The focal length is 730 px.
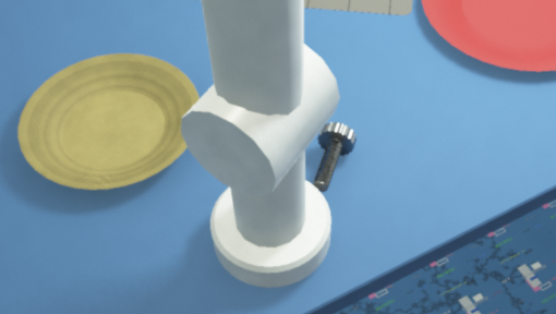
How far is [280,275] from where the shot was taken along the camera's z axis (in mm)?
646

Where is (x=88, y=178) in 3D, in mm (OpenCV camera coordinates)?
(-188, 21, 735)

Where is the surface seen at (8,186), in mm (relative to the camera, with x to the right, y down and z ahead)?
(-272, 30, 750)

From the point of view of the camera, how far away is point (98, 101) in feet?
2.67

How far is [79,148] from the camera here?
0.77 m

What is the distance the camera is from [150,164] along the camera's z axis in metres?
0.74

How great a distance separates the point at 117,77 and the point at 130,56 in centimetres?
2.9

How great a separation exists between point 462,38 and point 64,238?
489 millimetres

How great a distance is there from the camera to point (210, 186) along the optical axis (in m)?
0.74

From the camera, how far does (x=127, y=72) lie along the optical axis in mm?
826

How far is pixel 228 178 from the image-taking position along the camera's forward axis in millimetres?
562

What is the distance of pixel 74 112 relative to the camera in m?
0.80

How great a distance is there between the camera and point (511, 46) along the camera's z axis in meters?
0.84

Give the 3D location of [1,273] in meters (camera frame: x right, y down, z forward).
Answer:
(-0.256, 0.108, 0.688)
